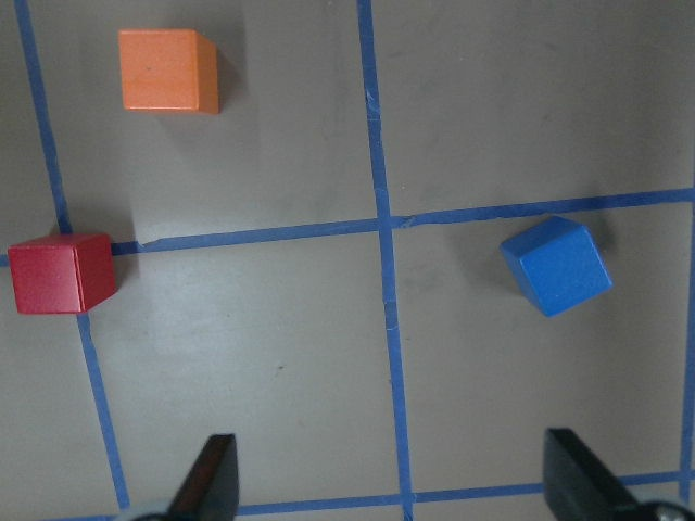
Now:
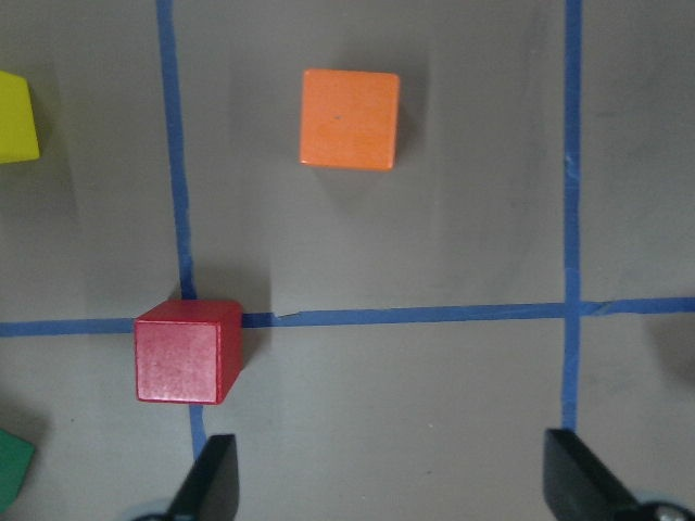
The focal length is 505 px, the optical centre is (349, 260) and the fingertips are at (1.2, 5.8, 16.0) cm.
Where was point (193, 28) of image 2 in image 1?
[43, 1]
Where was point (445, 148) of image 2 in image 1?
[264, 91]
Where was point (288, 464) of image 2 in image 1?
[163, 366]
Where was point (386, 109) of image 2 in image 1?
[187, 59]
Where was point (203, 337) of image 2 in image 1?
[65, 259]
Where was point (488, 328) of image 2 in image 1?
[316, 243]
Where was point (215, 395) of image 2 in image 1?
[80, 305]
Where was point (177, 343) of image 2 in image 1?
[45, 265]
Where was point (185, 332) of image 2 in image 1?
[49, 256]
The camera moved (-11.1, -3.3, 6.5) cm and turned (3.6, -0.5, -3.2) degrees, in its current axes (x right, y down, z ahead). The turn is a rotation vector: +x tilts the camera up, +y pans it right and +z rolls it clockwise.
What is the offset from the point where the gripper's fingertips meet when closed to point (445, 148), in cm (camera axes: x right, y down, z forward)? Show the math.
Match in image 1: (264, 91)
Lens distortion: small
With the camera's turn undone = (264, 91) rotated by (-3.6, 0.5, 3.2) degrees = (279, 122)
Shift in x = 279 - 445 = -166 px
Pixels from centre = 279 - 349 = -70 px
Depth = (focal length * move right - pixels from centre * move ahead) / shift = (505 * (-11.1) - (-70) * 6.5) / (-166) = (-5605.5 - (-455)) / (-166) = -5150.5 / (-166) = 31.0 cm
Right of the camera = (x - centre x) * depth / focal length = (445 - 349) * 31.0 / 505 = 5.9 cm
Down from the camera = (y - centre y) * depth / focal length = (148 - 260) * 31.0 / 505 = -6.9 cm
Offset = (right, down, depth) - fingertips = (5.9, -6.9, 31.0) - (1.2, 5.8, 16.0) = (4.7, -12.7, 15.0) cm
If I closed now, would that point be between the fingertips? no
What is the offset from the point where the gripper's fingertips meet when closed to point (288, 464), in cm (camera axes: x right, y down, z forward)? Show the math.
Match in image 1: (163, 366)
Lens distortion: small
With the camera's turn undone = (163, 366) rotated by (-3.6, 0.5, 3.2) degrees = (159, 389)
Shift in x = 159 - 288 = -129 px
Pixels from centre = 159 - 349 = -190 px
Depth = (focal length * move right - pixels from centre * move ahead) / shift = (505 * (-11.1) - (-190) * 6.5) / (-129) = (-5605.5 - (-1235)) / (-129) = -4370.5 / (-129) = 33.9 cm
Right of the camera = (x - centre x) * depth / focal length = (288 - 349) * 33.9 / 505 = -4.1 cm
Down from the camera = (y - centre y) * depth / focal length = (464 - 260) * 33.9 / 505 = 13.7 cm
Offset = (right, down, depth) - fingertips = (-4.1, 13.7, 33.9) - (1.2, 5.8, 16.0) = (-5.3, 7.9, 17.9) cm
If I closed now, would that point be between the fingertips? no
